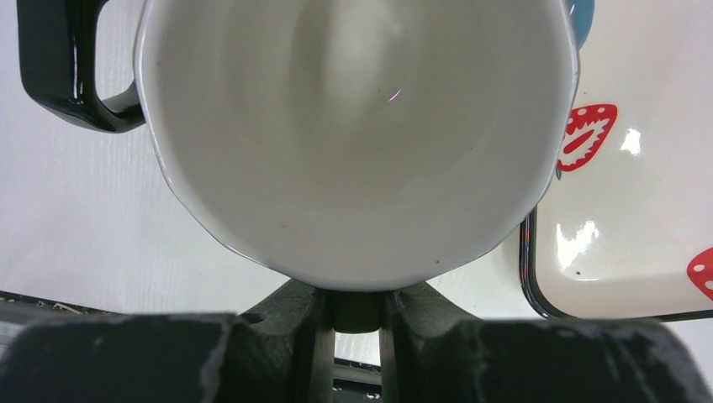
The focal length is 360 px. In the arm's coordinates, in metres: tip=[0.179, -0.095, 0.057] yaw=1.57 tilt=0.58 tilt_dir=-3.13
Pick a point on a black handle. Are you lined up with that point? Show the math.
Black handle: pixel (55, 21)
Where the gripper would land: (357, 247)
Gap right in the image ~ -0.063 m
Gap up in the image ~ 0.077 m
Image right, in the arm's axes = (cos(yaw), sin(yaw)) = (cos(1.57), sin(1.57)) = (0.001, 1.000)
Image up, in the arm's axes = (-sin(yaw), cos(yaw)) = (-1.000, 0.001)
Move = gap right * image right + gap up * image up = -0.063 * (0.001, 1.000) + 0.077 * (-1.000, 0.001) = (-0.077, -0.063) m
Goal = tip + move = (0.179, -0.095) + (-0.077, -0.063) = (0.102, -0.158) m
Distance to move = sqrt((-0.077)**2 + (-0.063)**2) = 0.099 m
Lined up (within 0.02 m)? 0.099 >= 0.02, so no
